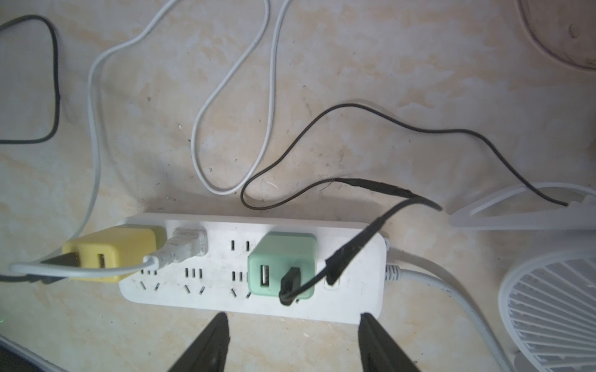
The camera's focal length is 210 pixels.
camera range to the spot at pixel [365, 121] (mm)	169
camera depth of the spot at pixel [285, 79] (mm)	171
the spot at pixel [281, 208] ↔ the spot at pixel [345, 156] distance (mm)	70
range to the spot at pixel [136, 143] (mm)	195
